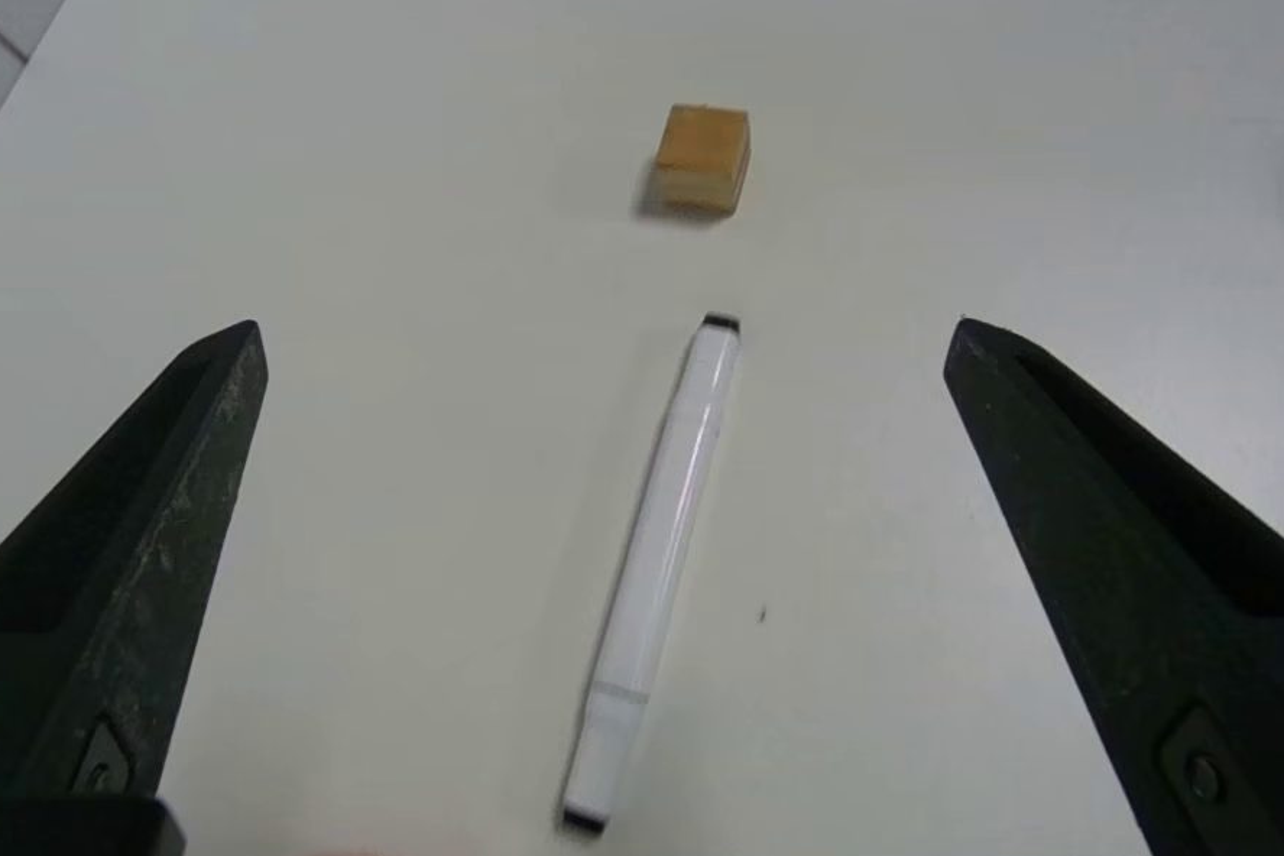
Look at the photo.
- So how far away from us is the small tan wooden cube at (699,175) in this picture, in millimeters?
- 302 mm
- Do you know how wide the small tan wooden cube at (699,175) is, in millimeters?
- 29 mm
